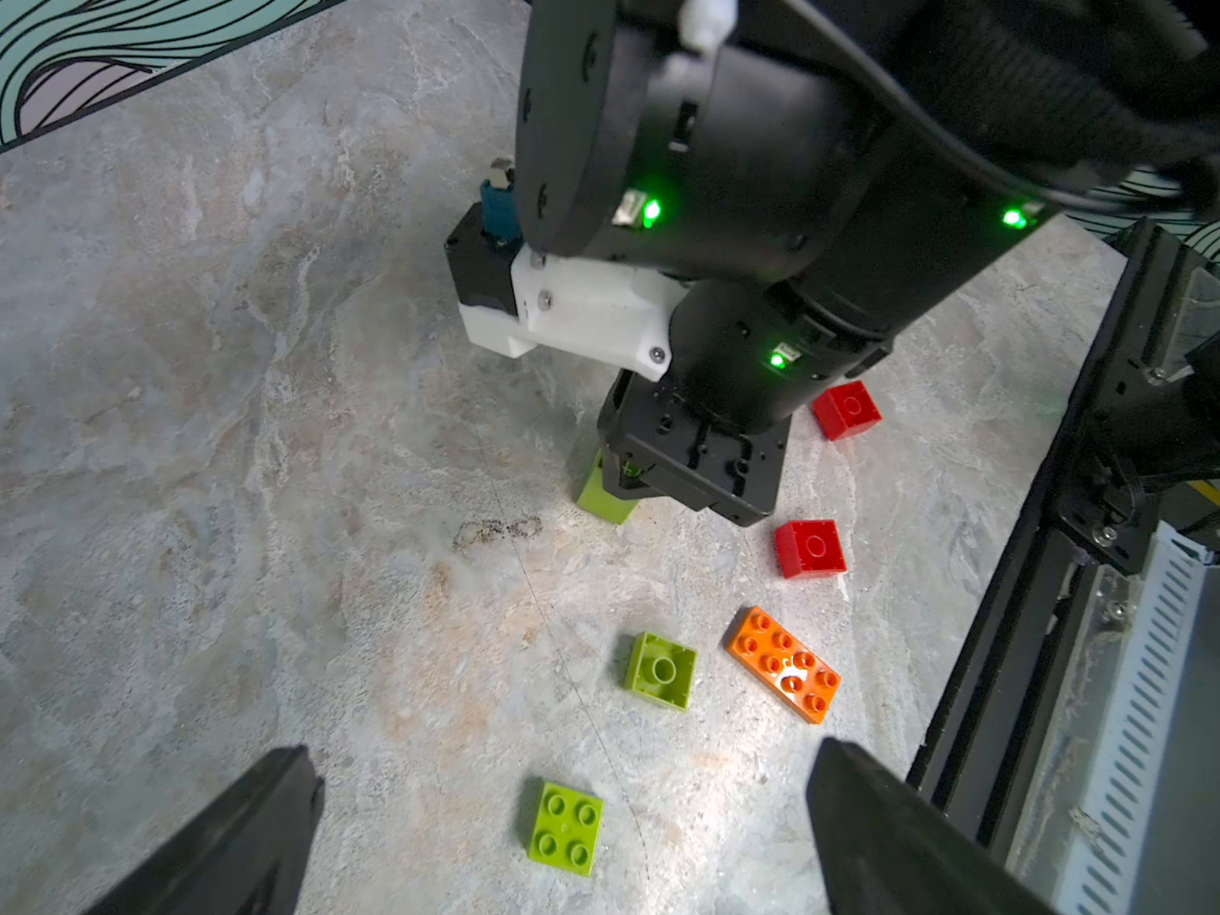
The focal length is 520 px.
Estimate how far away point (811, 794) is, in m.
0.096
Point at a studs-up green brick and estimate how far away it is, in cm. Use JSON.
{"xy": [567, 828], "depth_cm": 26.5}
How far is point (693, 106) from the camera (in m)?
0.099
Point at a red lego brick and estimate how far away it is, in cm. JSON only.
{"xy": [809, 551], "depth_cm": 32.7}
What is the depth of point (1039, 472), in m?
0.407
